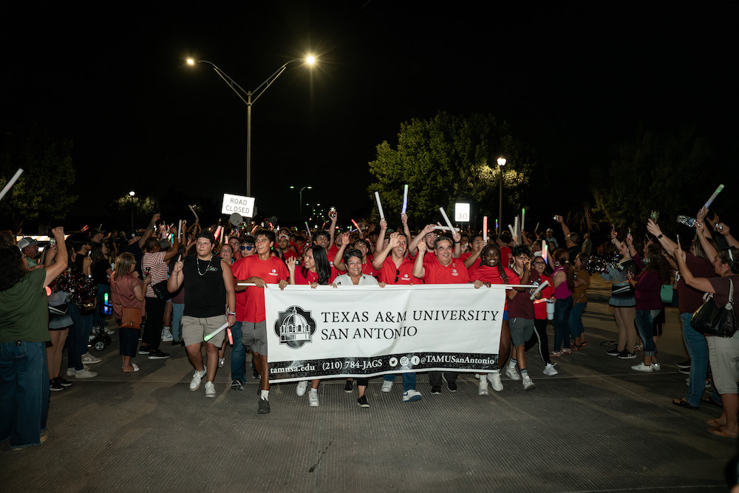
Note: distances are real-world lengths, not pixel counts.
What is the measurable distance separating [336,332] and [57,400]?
3677 mm

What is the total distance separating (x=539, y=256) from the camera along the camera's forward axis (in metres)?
8.88

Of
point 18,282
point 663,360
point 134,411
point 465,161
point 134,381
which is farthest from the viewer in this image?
point 465,161

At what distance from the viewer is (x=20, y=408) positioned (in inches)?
201

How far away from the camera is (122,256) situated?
8344 millimetres

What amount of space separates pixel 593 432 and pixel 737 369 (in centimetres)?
172

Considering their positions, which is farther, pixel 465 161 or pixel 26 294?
pixel 465 161

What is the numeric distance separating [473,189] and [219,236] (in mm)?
36247

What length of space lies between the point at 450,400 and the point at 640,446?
228 centimetres

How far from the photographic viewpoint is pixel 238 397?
22.6 feet

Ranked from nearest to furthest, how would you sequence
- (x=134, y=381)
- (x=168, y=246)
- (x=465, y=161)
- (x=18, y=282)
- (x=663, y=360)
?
1. (x=18, y=282)
2. (x=134, y=381)
3. (x=663, y=360)
4. (x=168, y=246)
5. (x=465, y=161)

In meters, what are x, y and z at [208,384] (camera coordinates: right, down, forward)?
(-2.14, 1.83, 6.94)

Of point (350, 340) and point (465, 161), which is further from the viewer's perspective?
point (465, 161)

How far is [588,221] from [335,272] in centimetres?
3051

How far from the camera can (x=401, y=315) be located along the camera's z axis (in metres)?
6.63

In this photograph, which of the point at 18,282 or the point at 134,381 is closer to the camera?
the point at 18,282

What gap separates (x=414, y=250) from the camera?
26.6ft

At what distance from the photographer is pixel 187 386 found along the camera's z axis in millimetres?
7344

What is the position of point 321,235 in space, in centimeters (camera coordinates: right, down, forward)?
(-93, -21, 1002)

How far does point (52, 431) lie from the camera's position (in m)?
5.60

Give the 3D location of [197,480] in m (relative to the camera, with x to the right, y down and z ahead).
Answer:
(-1.47, 2.01, 4.48)

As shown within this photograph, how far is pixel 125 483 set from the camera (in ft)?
14.6

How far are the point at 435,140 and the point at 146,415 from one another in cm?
4096
